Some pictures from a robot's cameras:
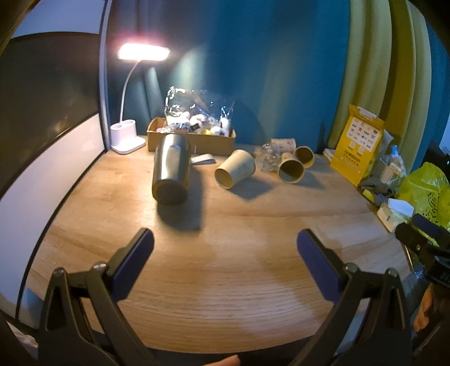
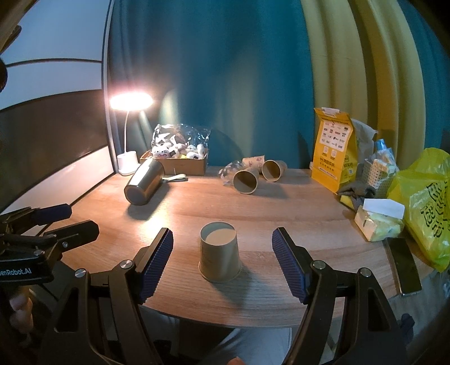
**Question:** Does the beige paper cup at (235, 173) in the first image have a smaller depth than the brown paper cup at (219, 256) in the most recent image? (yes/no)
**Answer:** No.

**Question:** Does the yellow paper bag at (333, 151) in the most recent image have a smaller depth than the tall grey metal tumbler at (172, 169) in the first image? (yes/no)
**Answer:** No.

